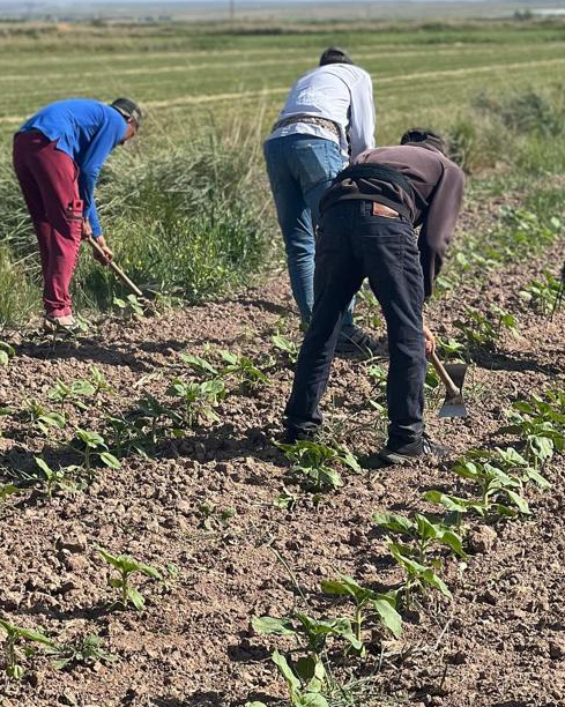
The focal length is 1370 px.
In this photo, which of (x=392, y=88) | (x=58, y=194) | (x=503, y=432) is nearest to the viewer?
(x=503, y=432)

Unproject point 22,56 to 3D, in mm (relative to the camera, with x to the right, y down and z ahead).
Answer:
(-10210, -11685, 54875)

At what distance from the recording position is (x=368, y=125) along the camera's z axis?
7.69 meters

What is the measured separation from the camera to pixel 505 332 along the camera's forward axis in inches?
336

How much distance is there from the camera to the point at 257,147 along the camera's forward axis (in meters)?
11.5

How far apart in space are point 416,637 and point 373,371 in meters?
2.88

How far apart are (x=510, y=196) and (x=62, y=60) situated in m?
39.7

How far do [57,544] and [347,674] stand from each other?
150cm

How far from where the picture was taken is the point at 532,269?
10.4m

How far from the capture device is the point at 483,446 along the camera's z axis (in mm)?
6473

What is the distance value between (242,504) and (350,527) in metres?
0.50

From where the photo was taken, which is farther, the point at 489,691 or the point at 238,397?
the point at 238,397

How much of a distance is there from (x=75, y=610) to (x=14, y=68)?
43141mm

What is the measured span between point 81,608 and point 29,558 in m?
0.45

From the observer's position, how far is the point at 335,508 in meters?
5.74

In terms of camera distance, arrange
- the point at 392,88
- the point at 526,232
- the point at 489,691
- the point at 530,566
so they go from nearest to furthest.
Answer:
the point at 489,691 → the point at 530,566 → the point at 526,232 → the point at 392,88

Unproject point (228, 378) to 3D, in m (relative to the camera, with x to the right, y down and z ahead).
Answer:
(-0.29, 0.14, 7.45)

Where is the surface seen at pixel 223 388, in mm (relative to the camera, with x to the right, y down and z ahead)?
(-276, 166, 6467)

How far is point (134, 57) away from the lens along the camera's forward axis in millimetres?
55049

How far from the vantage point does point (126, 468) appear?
6195 mm

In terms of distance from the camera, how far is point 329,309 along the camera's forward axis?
238 inches

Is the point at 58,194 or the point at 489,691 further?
the point at 58,194
